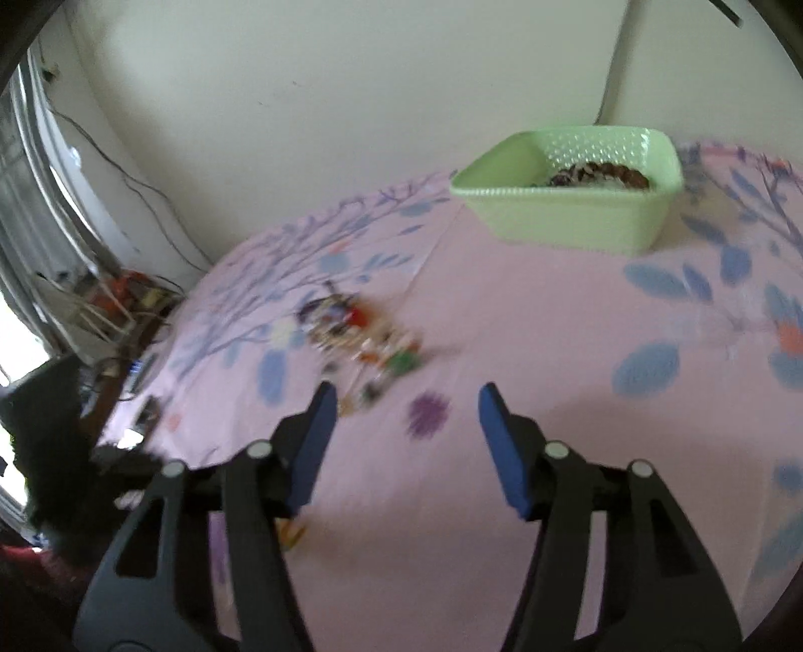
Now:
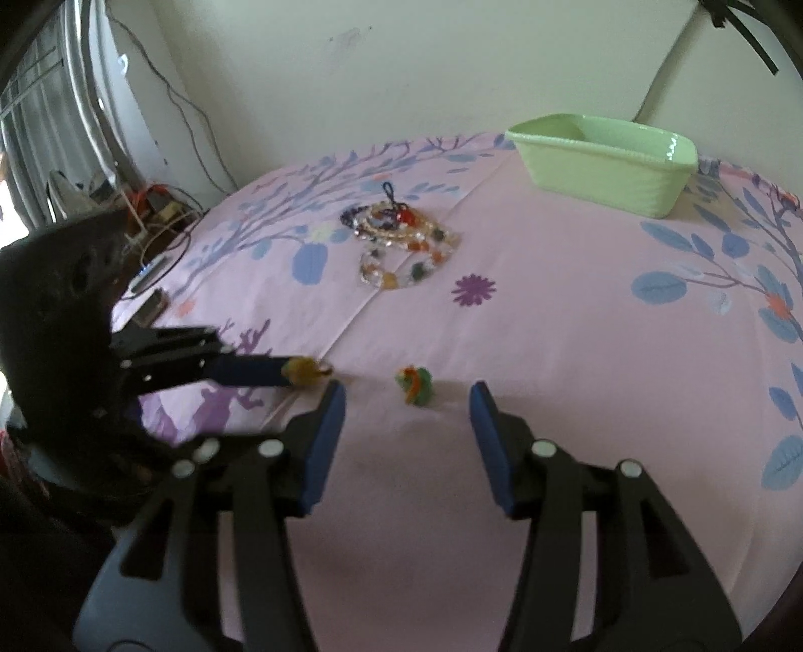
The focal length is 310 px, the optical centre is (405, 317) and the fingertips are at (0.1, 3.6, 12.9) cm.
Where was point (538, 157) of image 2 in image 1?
[493, 209]
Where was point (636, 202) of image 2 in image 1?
[614, 240]
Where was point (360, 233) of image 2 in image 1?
[312, 341]
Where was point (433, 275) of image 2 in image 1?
[387, 394]
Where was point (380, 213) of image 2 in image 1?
[329, 314]
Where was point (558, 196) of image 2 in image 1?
[523, 249]
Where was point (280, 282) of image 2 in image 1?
[249, 401]
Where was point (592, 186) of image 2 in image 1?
[560, 233]
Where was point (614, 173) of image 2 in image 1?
[583, 215]
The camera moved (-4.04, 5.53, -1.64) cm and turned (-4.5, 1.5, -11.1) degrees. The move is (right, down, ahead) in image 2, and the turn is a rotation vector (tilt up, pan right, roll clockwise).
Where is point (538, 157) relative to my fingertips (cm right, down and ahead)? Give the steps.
Same point in image 1: (493, 209)
Lens distortion: too large to triangulate
Estimated depth ≈ 21.8 cm
Right of the camera ≈ 11.2 cm
Down from the camera ≈ -13.5 cm
From the fingertips = (right, down, depth) - fingertips = (11.2, -13.5, 21.8) - (0.1, 3.6, 12.9) = (11.1, -17.1, 8.9) cm
Would closing now pinch that exact spot? no
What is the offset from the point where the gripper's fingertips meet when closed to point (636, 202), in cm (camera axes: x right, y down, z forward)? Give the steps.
Same point in image 1: (614, 240)
Lens distortion: too large to triangulate
Estimated depth ≈ 17.9 cm
Right of the camera ≈ 18.0 cm
Down from the camera ≈ -9.0 cm
From the fingertips = (right, down, depth) - fingertips = (18.0, -9.0, 17.9) - (0.1, 3.6, 12.9) = (17.9, -12.6, 5.0) cm
Would closing now pinch that exact spot? no
